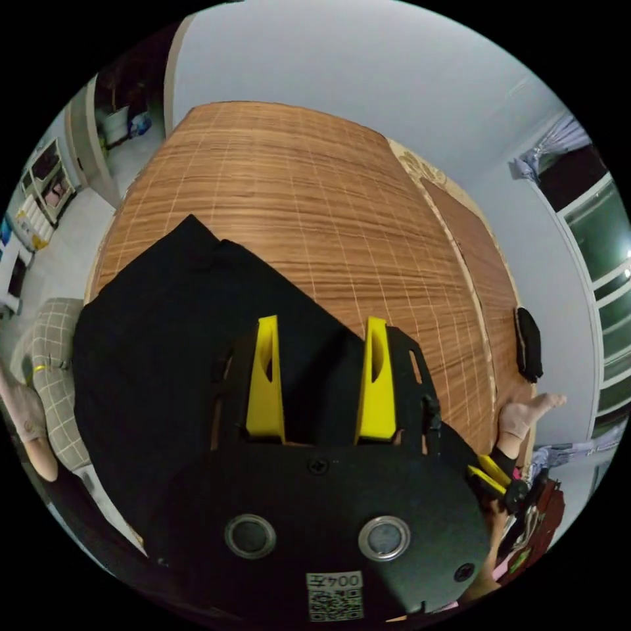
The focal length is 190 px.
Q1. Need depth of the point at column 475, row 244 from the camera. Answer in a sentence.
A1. From where the picture was taken, the point at column 475, row 244 is about 67.0 centimeters away.

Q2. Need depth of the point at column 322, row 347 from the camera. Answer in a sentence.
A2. From where the picture was taken, the point at column 322, row 347 is about 27.5 centimeters away.

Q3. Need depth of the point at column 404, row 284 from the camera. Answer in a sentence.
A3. From where the picture was taken, the point at column 404, row 284 is about 38.6 centimeters away.

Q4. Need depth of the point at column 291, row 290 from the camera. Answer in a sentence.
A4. From where the picture was taken, the point at column 291, row 290 is about 28.0 centimeters away.

